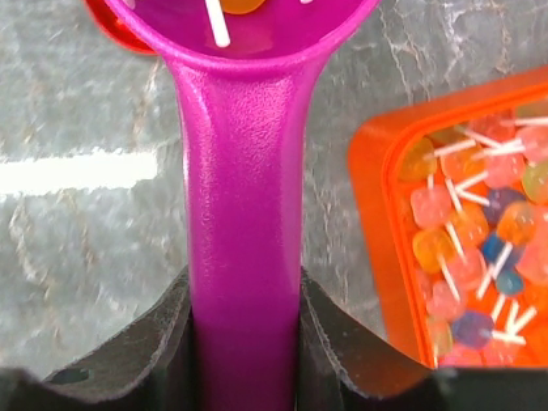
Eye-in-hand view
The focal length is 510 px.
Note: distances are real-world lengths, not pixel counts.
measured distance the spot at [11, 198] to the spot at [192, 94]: 0.19 m
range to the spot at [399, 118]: 0.24 m
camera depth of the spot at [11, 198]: 0.25 m
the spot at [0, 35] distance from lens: 0.23 m
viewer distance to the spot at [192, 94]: 0.09 m
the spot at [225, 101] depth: 0.09 m
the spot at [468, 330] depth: 0.29 m
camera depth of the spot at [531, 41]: 0.26 m
